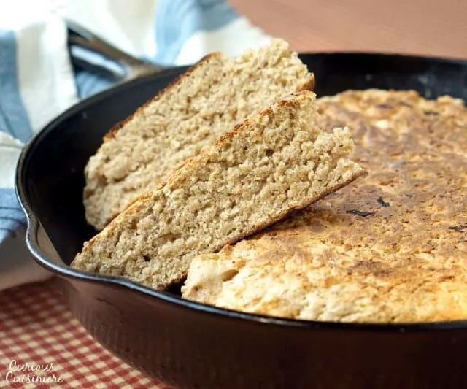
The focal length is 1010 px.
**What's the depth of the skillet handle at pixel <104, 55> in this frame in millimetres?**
Roughly 575 millimetres.

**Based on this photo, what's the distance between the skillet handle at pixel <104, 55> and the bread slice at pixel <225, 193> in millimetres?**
Roughly 225 millimetres.

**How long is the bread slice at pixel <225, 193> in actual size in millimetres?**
Roughly 112 millimetres.

